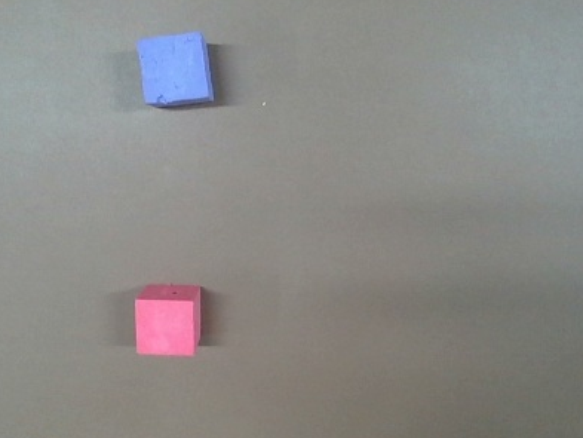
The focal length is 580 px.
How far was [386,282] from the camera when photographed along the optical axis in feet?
2.093

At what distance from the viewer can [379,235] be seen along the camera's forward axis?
0.631 m

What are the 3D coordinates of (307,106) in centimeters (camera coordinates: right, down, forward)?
(1.6, -11.6, 61.0)

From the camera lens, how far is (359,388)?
65.3 cm

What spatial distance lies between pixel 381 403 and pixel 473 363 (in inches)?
4.47

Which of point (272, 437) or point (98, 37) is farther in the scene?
point (272, 437)

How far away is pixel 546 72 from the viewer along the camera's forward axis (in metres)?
0.616

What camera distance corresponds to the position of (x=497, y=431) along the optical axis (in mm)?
667

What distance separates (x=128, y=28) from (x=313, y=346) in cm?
39.1

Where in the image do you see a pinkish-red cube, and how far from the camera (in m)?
(168, 319), 0.574 m

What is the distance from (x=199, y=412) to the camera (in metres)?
0.649

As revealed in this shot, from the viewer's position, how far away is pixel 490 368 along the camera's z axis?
65.6 cm

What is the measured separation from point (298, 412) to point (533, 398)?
27.1cm

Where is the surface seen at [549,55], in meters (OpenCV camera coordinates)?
(0.262, -0.165, 0.614)

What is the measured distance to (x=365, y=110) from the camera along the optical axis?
2.011 ft

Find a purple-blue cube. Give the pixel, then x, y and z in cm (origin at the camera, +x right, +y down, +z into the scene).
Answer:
[177,69], at (-10.7, -13.9, 54.3)

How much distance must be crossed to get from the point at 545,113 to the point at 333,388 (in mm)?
373
